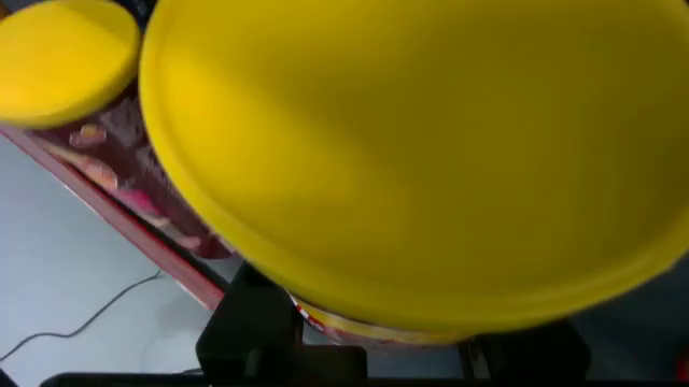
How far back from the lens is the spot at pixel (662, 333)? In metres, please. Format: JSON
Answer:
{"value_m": 0.282}
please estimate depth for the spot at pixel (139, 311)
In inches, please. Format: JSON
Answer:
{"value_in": 13.6}
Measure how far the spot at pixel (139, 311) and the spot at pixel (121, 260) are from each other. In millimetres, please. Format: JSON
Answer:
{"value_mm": 58}
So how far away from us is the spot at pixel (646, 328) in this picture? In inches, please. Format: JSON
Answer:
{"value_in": 11.2}
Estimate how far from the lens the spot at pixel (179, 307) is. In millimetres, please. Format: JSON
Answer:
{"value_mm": 340}
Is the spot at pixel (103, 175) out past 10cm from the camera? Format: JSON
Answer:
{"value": true}
